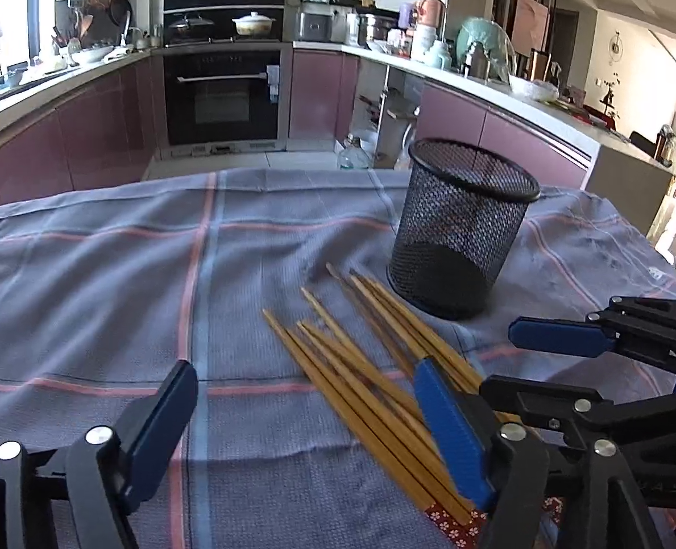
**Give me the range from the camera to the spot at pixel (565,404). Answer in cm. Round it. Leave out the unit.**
11

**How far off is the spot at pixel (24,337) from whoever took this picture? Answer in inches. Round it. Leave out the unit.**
6

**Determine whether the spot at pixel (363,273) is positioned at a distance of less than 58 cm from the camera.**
yep

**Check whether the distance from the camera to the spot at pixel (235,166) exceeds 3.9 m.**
nope

